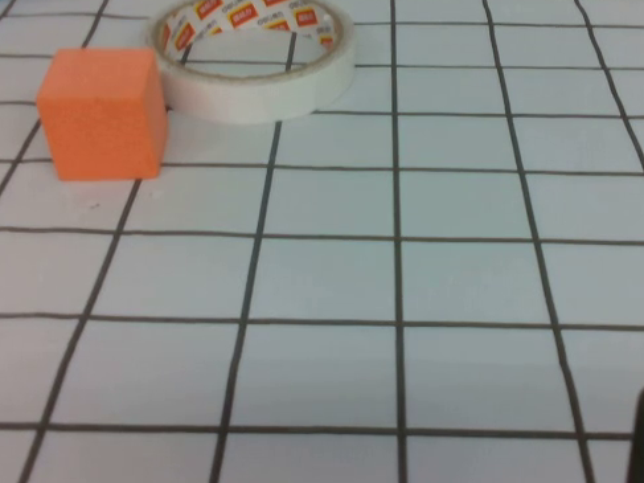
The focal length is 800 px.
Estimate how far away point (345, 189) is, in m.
0.285
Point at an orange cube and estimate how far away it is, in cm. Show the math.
Pixel: (102, 113)
Endpoints: (100, 50), (103, 181)
Size in pixels = √((103 - 100)² + (181 - 50)²) = 131 px
Real size ≈ 4.6 cm
Depth = focal length × real size / size in pixels = 800 × 4.6 / 131 = 28.1 cm
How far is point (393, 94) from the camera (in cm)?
33.1
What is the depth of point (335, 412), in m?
0.215
